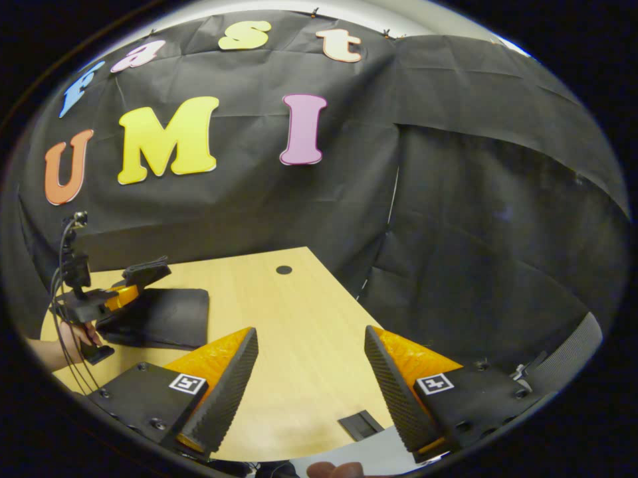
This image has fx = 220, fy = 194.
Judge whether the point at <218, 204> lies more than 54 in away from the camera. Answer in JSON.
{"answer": false}
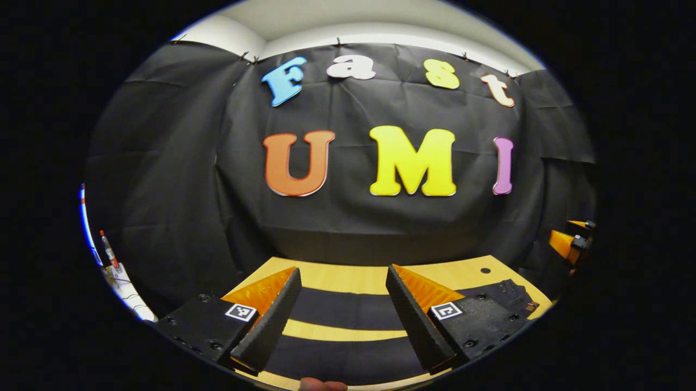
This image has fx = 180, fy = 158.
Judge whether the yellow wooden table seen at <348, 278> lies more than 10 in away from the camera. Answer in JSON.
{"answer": true}
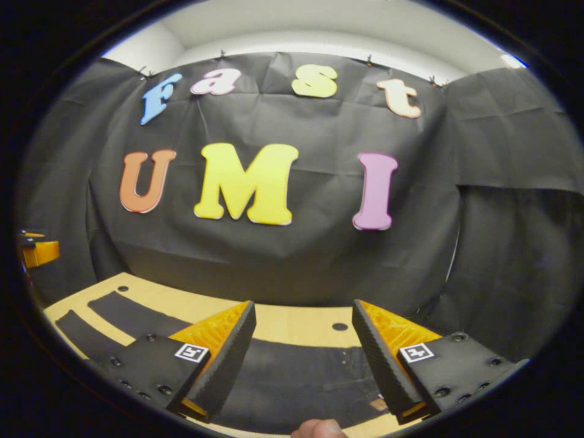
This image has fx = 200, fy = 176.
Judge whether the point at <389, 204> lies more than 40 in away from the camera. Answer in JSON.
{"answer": false}
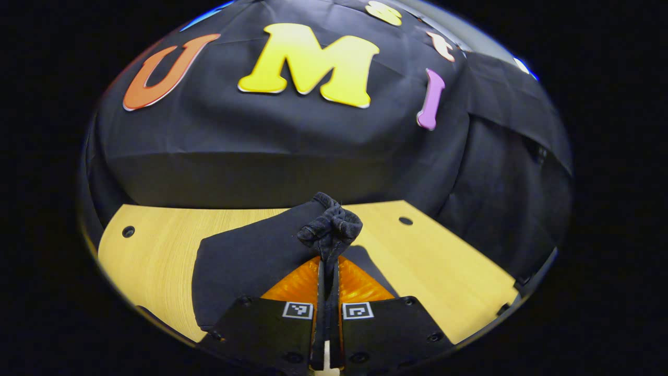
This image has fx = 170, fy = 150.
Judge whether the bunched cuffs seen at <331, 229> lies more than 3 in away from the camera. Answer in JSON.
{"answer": true}
